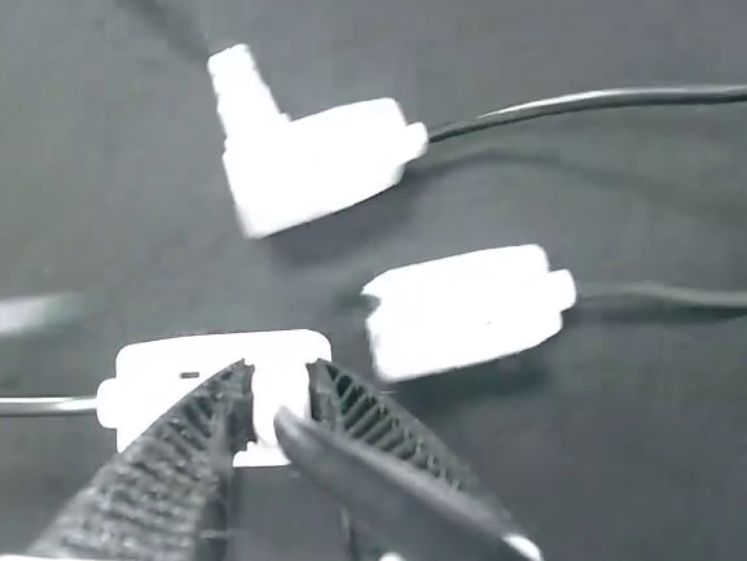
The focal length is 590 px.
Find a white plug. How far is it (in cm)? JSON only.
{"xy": [449, 314], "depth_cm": 16.3}
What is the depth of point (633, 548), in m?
0.170
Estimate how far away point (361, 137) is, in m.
0.176
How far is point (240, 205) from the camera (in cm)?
18.5
